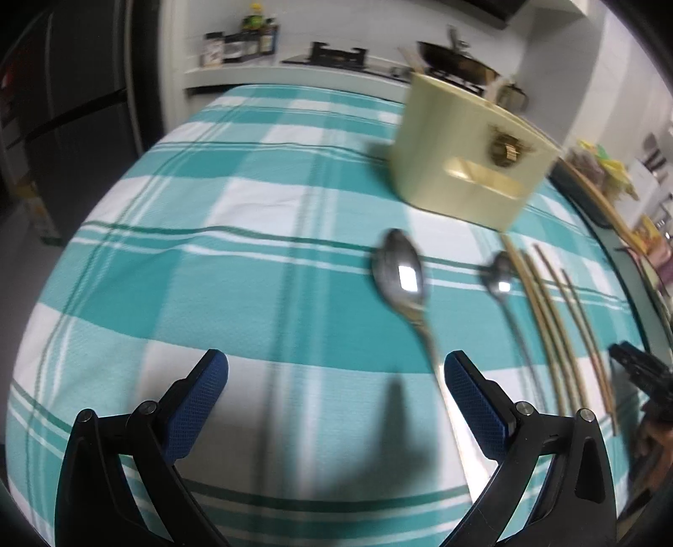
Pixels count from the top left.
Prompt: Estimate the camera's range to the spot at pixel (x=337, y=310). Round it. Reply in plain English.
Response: Maybe 16 cm.

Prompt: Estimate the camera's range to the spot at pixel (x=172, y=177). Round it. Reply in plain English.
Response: Maybe 22 cm.

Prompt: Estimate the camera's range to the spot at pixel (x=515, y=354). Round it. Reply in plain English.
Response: Maybe 16 cm.

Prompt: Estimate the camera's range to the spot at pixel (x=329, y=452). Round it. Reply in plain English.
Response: Maybe 11 cm.

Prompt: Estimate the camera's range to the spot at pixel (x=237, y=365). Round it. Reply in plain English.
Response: Maybe 13 cm.

